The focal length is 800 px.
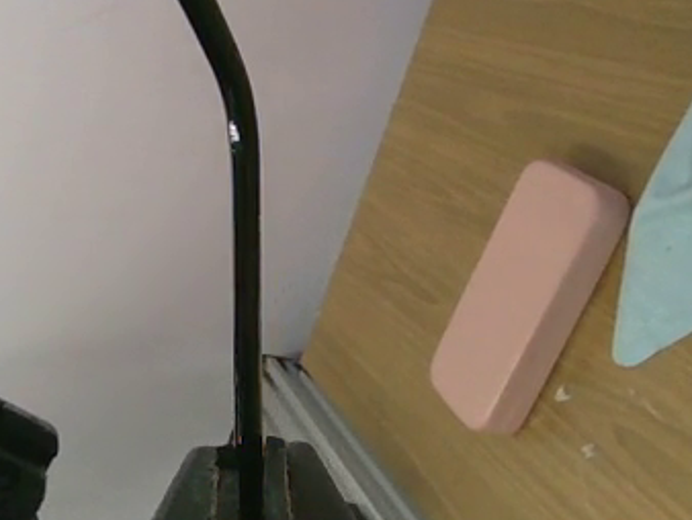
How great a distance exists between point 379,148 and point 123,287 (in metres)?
0.264

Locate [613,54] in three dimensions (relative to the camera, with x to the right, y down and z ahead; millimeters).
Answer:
(161, -126, 501)

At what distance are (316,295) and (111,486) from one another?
28.1 centimetres

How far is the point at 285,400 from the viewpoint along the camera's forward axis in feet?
2.494

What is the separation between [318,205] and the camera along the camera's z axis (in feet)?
2.512

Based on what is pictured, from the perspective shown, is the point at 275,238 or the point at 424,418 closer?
the point at 424,418

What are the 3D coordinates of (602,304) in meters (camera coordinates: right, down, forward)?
(0.143, 0.024, 0.474)

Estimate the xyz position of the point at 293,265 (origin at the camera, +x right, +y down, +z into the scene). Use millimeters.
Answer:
(-52, 4, 780)

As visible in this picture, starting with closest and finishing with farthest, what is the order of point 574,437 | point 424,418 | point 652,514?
point 652,514, point 574,437, point 424,418

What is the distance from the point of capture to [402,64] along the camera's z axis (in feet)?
2.442

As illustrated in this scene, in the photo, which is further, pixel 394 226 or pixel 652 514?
pixel 394 226

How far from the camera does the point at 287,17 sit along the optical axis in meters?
0.686

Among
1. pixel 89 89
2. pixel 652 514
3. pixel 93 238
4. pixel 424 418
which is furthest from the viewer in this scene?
pixel 93 238

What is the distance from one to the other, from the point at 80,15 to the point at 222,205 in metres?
0.210

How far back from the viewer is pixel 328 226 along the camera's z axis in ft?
2.550

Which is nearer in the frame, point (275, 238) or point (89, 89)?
point (89, 89)

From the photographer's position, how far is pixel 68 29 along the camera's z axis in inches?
24.27

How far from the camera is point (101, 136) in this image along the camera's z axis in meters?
0.659

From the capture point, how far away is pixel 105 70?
0.640 meters

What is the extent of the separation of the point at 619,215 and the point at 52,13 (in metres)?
0.445

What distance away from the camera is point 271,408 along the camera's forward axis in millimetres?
786

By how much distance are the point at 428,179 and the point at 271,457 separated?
1.858 feet

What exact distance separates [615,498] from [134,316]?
1.482 ft
